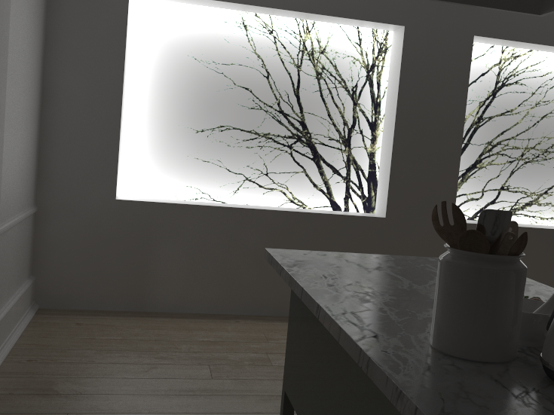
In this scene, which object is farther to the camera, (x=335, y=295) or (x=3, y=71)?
(x=3, y=71)

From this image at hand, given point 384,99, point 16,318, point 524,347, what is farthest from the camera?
point 384,99

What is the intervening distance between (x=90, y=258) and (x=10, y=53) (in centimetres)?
146

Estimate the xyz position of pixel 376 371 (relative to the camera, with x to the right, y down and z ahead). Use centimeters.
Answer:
(18, 30, 121)

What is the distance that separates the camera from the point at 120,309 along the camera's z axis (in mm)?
4187

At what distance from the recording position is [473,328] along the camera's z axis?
1.27 metres

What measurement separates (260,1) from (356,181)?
4.74 ft

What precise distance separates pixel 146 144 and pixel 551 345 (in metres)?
3.66

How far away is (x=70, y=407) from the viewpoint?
268 cm

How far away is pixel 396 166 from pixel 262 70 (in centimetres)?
113

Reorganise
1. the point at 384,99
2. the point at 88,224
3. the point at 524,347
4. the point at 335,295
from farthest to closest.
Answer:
the point at 384,99 → the point at 88,224 → the point at 335,295 → the point at 524,347

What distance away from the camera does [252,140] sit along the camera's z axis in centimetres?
463

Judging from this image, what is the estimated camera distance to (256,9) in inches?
167

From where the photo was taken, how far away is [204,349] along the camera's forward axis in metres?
3.53

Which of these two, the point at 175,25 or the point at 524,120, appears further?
the point at 524,120

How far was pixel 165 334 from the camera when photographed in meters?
3.76

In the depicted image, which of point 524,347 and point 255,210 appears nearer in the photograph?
point 524,347

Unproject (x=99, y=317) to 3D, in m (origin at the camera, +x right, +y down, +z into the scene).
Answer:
(-1.04, 0.65, 3.99)

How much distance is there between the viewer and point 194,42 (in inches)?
177

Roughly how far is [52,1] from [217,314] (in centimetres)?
212

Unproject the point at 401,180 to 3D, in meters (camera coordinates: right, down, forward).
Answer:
(0.83, -0.18, 4.42)

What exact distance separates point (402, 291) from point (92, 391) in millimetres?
1590

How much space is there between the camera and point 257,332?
3.93m
